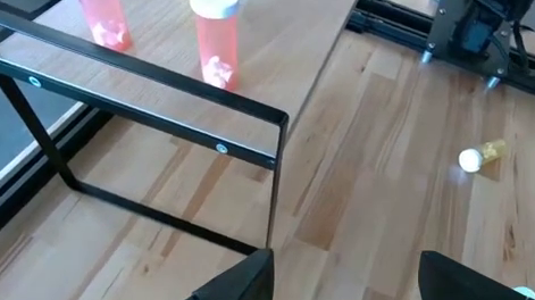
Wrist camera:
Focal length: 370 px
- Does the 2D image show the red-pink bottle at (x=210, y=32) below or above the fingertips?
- In the 2D image, the red-pink bottle at (x=210, y=32) is above the fingertips.
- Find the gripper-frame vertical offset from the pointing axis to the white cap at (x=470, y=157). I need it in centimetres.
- The TCP, moving up or down in the tool frame to center on the white cap at (x=470, y=157), needs to go 4.1 centimetres down.
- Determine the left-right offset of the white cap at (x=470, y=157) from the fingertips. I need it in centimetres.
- Roughly 16.8 centimetres to the right for the white cap at (x=470, y=157).
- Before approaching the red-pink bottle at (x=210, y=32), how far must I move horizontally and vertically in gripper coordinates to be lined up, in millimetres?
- In the gripper frame, pointing the fingers straight at the red-pink bottle at (x=210, y=32) calls for a shift of 74 millimetres to the left and 77 millimetres up.
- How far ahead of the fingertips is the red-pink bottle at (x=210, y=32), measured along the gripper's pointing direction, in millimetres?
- 136 millimetres forward.
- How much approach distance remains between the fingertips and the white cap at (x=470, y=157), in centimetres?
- Still 33.4 centimetres.
